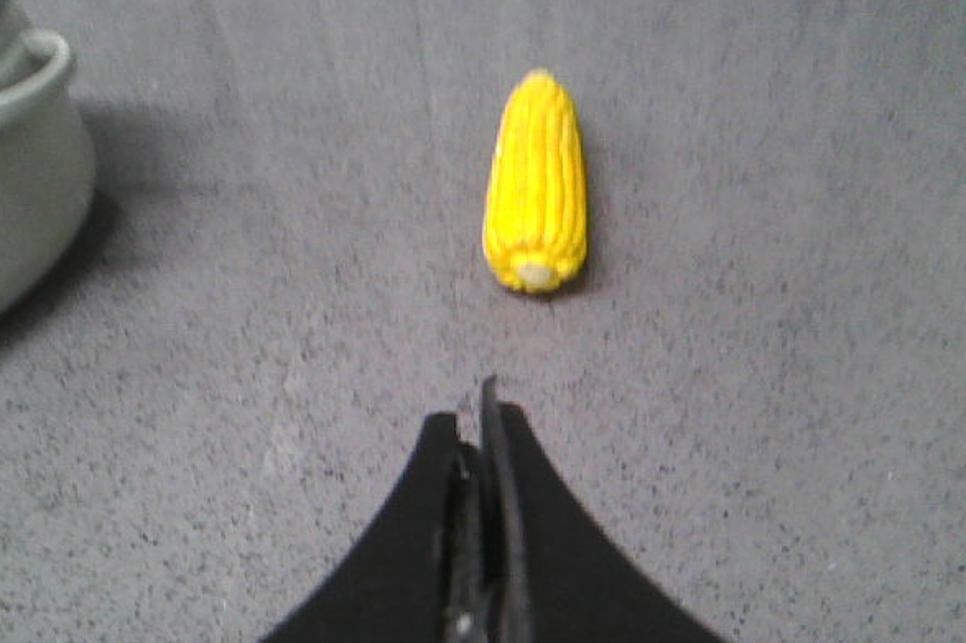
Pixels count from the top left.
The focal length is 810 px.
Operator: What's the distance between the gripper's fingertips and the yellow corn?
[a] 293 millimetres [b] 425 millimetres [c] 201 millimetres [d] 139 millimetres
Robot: [a]
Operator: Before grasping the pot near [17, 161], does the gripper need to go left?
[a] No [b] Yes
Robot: [b]
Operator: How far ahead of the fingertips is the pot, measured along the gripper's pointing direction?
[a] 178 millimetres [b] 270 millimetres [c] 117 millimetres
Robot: [b]
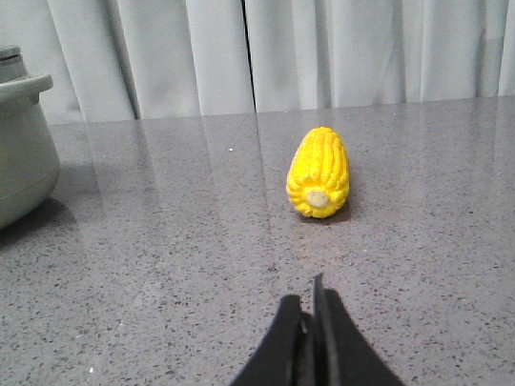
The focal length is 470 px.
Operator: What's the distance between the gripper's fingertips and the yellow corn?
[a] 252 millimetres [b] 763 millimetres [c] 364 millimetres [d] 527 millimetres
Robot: [a]
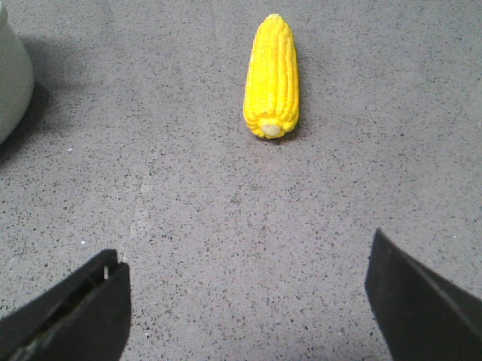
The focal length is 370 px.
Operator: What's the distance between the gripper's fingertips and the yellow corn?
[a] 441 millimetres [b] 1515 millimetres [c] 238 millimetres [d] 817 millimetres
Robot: [c]
